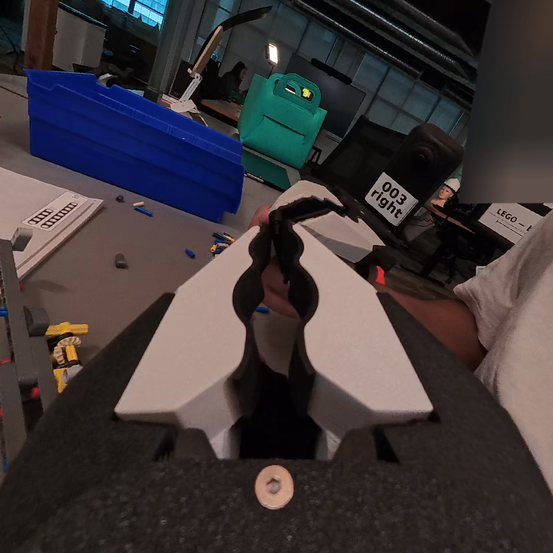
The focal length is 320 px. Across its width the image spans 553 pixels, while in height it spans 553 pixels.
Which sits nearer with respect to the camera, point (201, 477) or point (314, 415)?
point (201, 477)

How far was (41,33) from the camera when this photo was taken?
3.361m

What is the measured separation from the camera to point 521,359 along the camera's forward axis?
276mm

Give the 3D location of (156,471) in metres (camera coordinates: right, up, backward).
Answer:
(-0.019, -0.031, -0.053)

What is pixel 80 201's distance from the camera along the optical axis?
371mm

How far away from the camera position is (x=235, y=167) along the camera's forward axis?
44.7cm

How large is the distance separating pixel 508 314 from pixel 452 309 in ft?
0.239

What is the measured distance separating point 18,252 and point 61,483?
278mm

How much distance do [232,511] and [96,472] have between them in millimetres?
26

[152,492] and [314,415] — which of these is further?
[314,415]

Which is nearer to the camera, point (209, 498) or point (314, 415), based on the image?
point (209, 498)

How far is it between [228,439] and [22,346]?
0.426 ft

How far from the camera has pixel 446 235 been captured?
3.511 m

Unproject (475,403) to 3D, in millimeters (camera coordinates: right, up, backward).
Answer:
(42, -26, -67)

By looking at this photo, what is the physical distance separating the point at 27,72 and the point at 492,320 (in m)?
0.610

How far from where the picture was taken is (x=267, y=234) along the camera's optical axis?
13.0 cm

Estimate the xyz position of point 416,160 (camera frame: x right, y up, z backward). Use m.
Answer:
(0.111, 0.092, -0.247)

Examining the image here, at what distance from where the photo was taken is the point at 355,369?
0.074 m

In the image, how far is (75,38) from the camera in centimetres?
415.8

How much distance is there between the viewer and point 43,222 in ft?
1.026

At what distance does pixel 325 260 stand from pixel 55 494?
0.290ft
